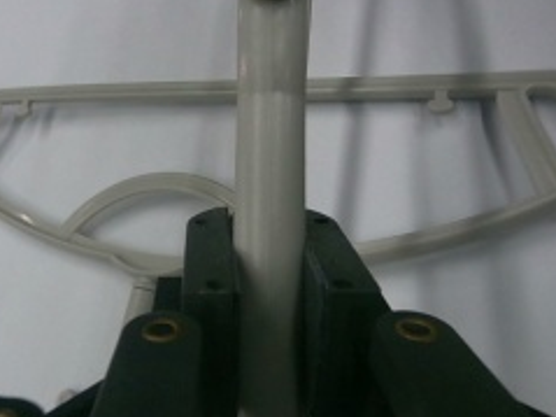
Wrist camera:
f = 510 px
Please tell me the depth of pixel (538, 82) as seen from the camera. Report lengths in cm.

Pixel (538, 82) sits about 21.0 centimetres away.

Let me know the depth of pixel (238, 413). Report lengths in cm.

About 8.6 centimetres from the camera.

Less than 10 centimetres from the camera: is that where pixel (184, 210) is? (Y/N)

N

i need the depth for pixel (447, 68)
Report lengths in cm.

Pixel (447, 68) sits about 23.2 centimetres away.

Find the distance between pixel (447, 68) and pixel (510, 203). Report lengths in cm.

Around 7.0 centimetres, point to point.

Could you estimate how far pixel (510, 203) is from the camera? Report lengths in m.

The depth is 0.198 metres.

